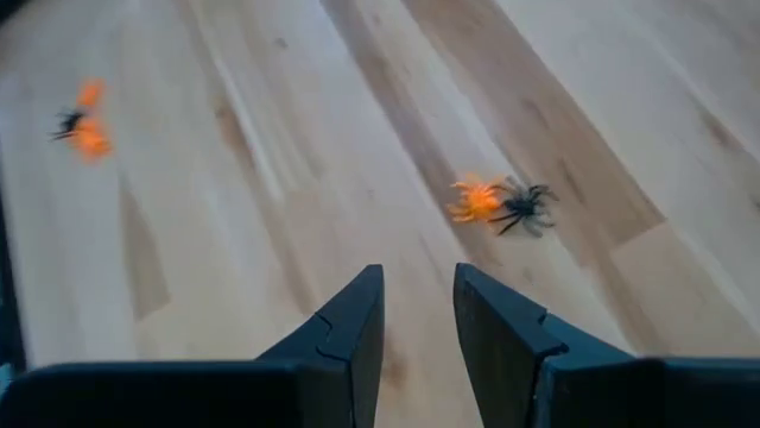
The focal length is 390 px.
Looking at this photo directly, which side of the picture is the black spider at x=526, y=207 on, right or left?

right

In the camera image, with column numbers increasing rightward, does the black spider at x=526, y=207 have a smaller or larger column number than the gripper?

larger

